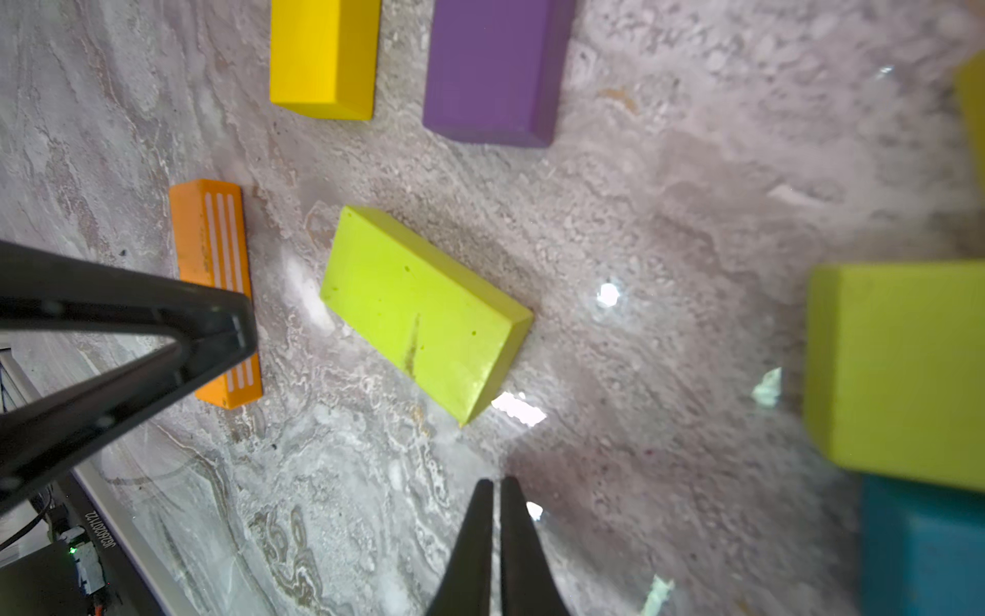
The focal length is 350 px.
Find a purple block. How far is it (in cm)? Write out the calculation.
Location: (497, 41)
Endpoints: (428, 62), (561, 75)
Apparent size = sqrt((561 - 428)^2 + (75 - 62)^2) = 134 px
Physical size: about 3.0 cm
Depth = focal length * physical size / apparent size = 350 * 3.0 / 134 = 7.8 cm
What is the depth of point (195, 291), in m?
0.083
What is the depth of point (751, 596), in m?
0.076
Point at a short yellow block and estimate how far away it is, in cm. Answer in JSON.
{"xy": [323, 33], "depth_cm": 9.4}
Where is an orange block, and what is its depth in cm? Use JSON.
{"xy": [207, 201], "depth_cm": 13.5}
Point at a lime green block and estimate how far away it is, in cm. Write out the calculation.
Location: (894, 390)
Endpoints: (894, 264), (894, 476)
Apparent size = 476 - 264 = 212 px
Physical size: about 3.0 cm
Depth = focal length * physical size / apparent size = 350 * 3.0 / 212 = 5.0 cm
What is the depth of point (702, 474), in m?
0.078
